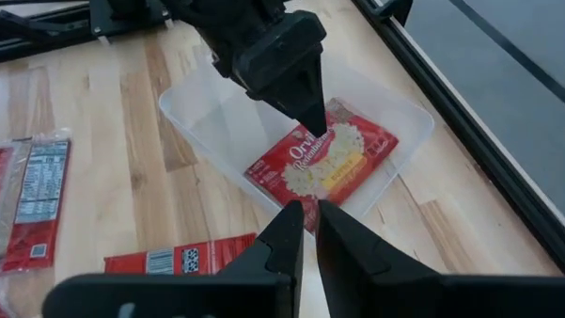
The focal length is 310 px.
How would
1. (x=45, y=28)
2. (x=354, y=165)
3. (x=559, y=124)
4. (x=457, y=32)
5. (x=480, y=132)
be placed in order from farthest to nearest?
(x=457, y=32)
(x=559, y=124)
(x=45, y=28)
(x=480, y=132)
(x=354, y=165)

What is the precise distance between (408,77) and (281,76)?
311 mm

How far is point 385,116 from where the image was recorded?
39.0 centimetres

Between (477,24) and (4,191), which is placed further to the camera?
(477,24)

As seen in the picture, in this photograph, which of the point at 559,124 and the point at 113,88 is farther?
the point at 559,124

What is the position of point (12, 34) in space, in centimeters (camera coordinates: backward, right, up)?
(-46.2, -41.8, 19.3)

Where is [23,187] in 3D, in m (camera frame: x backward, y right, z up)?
(-0.349, -0.304, -0.034)

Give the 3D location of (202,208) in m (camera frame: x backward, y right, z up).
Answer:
(-0.348, -0.092, -0.057)

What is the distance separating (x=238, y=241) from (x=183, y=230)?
63 millimetres

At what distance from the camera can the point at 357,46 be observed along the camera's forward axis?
486mm

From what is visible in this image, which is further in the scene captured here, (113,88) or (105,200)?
(113,88)

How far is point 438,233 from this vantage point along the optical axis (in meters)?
0.33

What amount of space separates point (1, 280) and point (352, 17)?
597 mm

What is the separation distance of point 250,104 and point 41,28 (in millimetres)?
366

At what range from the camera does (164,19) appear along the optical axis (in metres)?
0.50

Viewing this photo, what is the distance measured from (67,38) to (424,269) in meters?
0.61

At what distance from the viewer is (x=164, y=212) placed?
13.62 inches

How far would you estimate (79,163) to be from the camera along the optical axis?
37.9 centimetres

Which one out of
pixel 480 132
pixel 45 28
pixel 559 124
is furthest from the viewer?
pixel 559 124

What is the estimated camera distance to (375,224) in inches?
13.33

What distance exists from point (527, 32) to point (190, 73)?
2.30m

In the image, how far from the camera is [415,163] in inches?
14.88

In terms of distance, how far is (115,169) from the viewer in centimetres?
37.4
